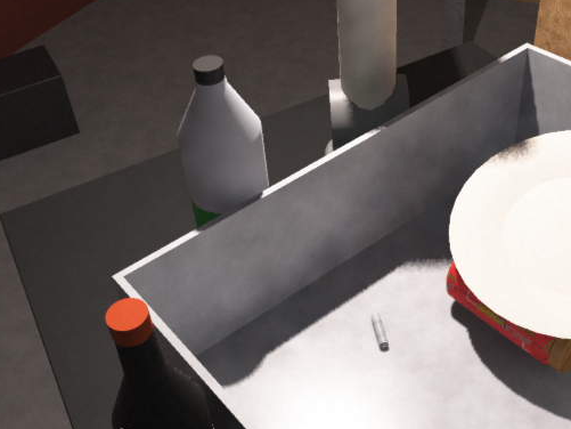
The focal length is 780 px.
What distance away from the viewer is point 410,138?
3.044 ft

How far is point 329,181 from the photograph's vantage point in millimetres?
872

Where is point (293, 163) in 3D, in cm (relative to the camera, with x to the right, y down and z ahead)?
(1.1, -7.4, 113.1)

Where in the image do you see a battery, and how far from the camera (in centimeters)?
(380,330), 86.9 centimeters

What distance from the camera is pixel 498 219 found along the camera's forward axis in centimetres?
86.2

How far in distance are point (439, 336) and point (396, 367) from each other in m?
0.066

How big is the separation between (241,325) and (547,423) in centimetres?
34.2

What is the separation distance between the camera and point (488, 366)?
2.736ft

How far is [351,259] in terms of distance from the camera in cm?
97.0

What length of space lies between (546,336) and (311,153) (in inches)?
18.58

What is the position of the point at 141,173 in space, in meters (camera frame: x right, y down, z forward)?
(-0.213, -0.060, 1.144)

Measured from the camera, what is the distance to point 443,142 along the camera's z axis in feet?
3.198

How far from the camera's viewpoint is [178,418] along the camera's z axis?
57.5 centimetres

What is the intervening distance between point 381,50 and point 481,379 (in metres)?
0.399

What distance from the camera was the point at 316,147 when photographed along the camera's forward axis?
115.5cm
